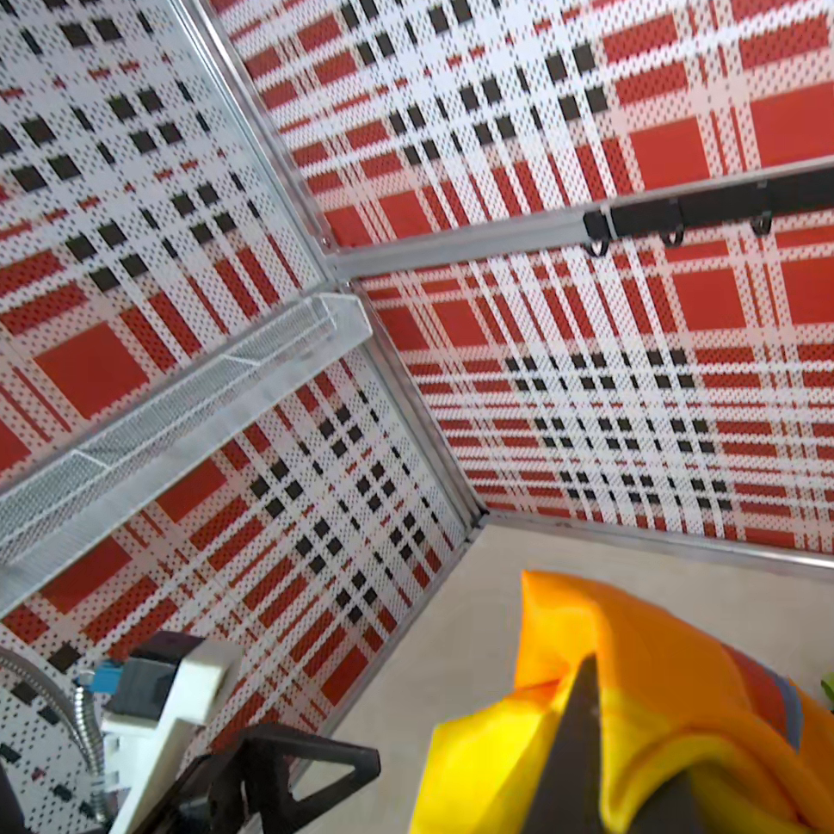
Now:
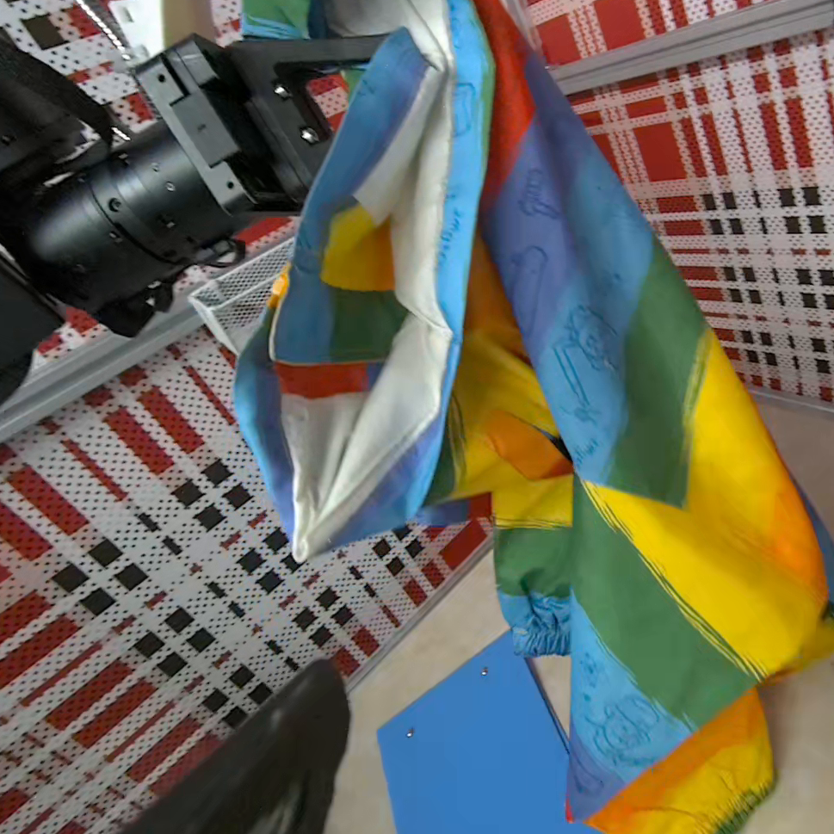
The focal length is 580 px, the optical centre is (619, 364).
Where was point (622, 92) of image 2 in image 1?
[417, 273]
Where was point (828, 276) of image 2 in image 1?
[624, 423]
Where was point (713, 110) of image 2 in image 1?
[503, 291]
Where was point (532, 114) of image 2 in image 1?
moved
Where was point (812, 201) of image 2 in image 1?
[600, 365]
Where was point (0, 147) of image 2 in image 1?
moved
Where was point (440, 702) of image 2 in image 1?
out of view
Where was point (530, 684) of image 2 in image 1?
out of view
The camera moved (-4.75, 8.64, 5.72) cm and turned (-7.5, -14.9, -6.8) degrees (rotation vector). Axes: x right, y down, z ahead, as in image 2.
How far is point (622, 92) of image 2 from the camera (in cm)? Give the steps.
Match in image 1: (417, 273)
Lens distortion: small, but non-square pixels can throw off triangulation
Depth by eye: about 73.0 cm
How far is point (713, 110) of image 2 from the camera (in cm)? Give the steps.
Match in image 1: (503, 291)
Lens distortion: small, but non-square pixels can throw off triangulation
Depth by eye: about 66.3 cm
